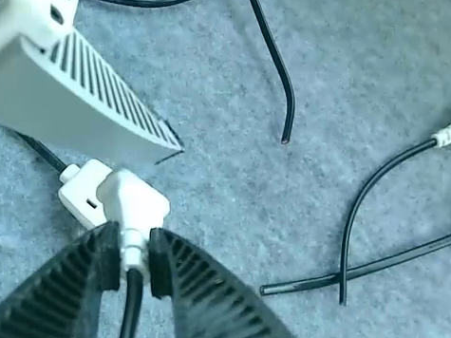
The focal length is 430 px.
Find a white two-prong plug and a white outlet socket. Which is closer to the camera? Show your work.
White two-prong plug: pixel (135, 199), depth: about 13.7 cm
White outlet socket: pixel (82, 192), depth: about 21.2 cm
Compare the depths: 13.7 < 21.2
Answer: white two-prong plug
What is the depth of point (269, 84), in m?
0.268
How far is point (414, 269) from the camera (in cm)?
23.8
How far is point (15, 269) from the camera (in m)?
0.213
